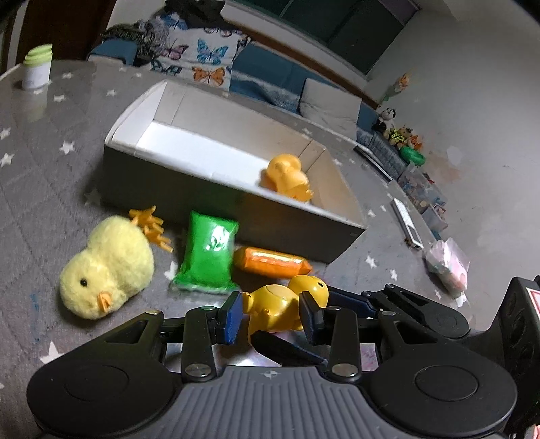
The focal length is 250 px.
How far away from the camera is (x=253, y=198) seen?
0.217m

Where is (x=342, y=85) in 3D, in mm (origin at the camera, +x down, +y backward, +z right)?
(-1652, -2294, 760)

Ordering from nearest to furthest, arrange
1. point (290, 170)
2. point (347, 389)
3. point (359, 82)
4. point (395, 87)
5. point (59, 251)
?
point (347, 389) → point (59, 251) → point (290, 170) → point (395, 87) → point (359, 82)

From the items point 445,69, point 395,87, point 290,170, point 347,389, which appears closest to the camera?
point 347,389

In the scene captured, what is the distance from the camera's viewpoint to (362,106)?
84.90 inches

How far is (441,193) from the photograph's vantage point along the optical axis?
72.40 inches

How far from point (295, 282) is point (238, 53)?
1775 mm

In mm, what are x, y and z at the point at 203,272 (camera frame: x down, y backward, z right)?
(28, -199, -56)

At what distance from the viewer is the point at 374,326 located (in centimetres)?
9.2

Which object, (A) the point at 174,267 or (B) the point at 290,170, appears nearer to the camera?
(A) the point at 174,267

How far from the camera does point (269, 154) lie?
1.283ft

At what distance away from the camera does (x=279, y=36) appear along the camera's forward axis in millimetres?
1846

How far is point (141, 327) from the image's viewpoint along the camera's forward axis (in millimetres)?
82

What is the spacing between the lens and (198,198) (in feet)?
0.688

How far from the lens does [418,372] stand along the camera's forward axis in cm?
5.4

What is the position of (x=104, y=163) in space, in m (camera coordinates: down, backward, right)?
(-0.062, -0.170, -0.141)

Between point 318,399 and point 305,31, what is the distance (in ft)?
9.924

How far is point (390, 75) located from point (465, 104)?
1.056 m

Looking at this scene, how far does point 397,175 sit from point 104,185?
7.660 ft

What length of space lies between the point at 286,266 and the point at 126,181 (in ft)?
0.525

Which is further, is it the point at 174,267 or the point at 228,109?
the point at 228,109

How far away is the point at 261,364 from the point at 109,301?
0.130 metres

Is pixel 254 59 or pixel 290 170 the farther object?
pixel 254 59
